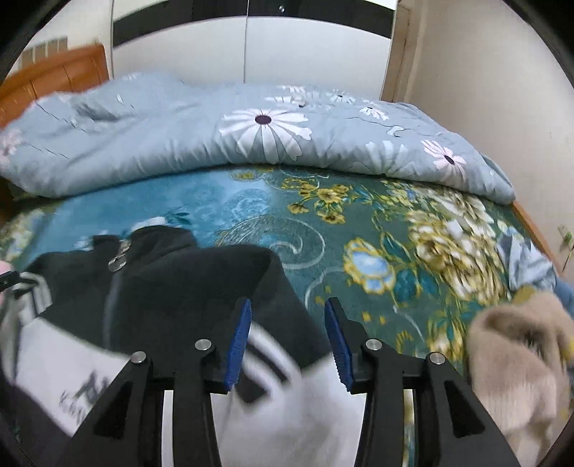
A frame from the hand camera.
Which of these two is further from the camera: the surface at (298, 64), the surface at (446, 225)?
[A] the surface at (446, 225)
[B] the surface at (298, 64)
B
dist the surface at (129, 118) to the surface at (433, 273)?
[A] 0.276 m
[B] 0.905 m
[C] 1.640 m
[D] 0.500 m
B
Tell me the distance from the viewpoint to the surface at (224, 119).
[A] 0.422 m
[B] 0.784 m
A
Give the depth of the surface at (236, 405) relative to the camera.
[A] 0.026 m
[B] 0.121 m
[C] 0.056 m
B
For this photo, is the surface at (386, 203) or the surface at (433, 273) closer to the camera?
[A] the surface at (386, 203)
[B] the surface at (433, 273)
B
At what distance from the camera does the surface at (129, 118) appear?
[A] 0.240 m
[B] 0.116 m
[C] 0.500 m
C
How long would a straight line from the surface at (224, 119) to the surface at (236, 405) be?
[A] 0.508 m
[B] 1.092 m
A
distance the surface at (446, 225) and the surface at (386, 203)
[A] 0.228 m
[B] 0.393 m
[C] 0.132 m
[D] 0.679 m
C
